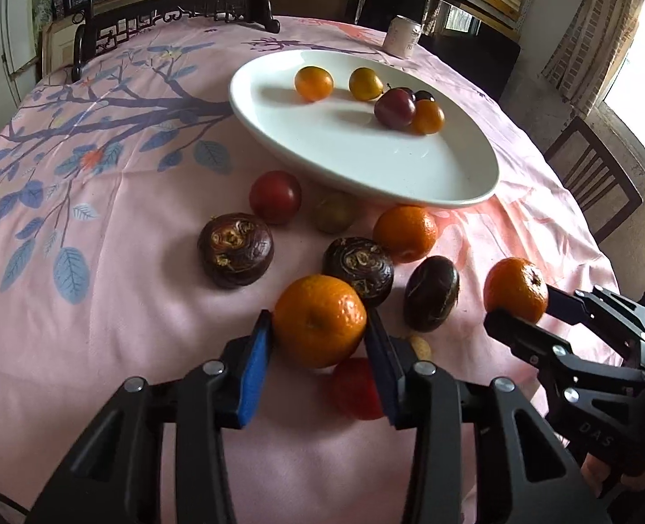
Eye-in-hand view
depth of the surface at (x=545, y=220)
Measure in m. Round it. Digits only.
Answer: 0.24
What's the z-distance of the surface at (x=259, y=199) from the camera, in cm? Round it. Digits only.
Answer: 15
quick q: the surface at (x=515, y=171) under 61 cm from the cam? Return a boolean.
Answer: true
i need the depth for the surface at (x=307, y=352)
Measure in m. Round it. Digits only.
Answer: 0.10
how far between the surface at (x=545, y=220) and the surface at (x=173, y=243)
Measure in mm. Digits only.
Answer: 362
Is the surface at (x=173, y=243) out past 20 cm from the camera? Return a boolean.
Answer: false
